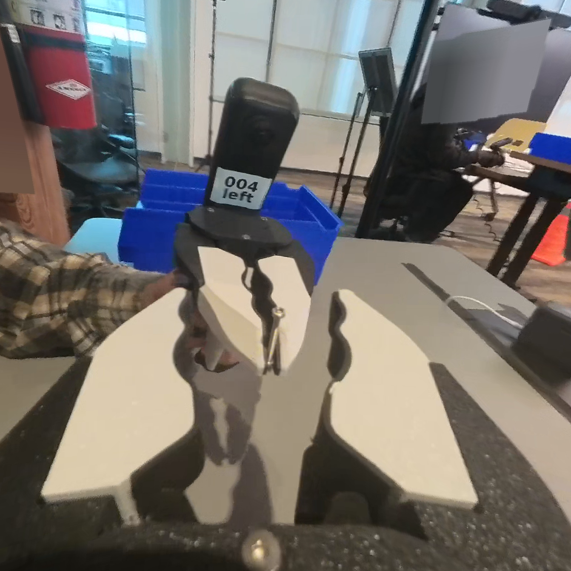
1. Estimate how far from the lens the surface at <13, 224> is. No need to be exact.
0.3 m.
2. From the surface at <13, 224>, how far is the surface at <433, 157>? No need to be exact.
2.4 m.
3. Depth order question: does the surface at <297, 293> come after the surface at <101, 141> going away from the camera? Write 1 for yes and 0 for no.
0
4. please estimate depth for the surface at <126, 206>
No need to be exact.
2.7 m.
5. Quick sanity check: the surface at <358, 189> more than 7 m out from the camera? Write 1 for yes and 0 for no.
0
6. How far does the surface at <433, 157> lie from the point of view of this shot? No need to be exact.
2.3 m.
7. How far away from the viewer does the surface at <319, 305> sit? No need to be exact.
0.5 m.
